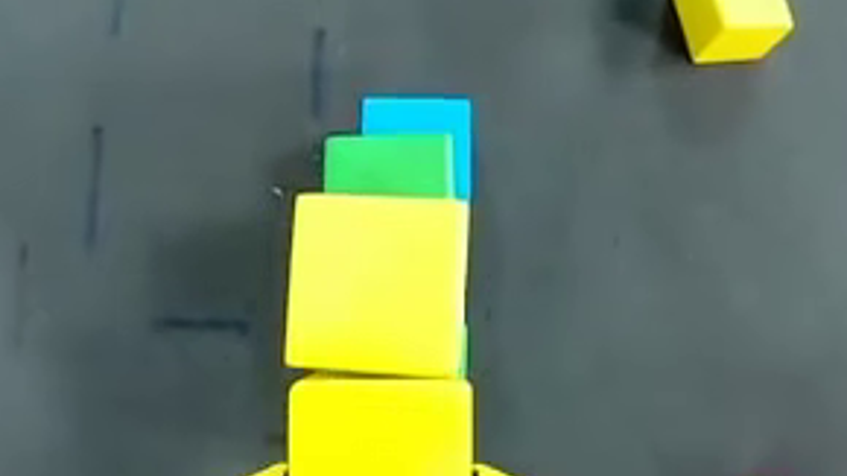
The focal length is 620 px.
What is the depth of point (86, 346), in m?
0.203
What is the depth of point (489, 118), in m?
0.198
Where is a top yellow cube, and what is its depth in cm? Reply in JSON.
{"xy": [375, 284], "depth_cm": 10.5}
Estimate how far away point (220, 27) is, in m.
0.213
